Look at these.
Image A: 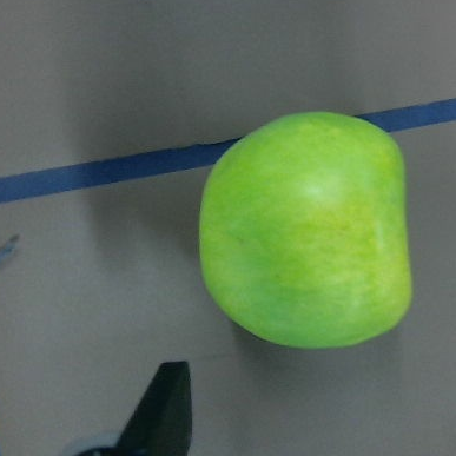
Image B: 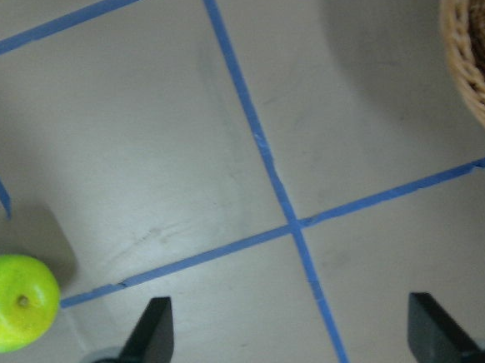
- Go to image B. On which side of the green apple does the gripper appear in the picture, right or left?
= right
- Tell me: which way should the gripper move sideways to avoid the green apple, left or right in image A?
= right
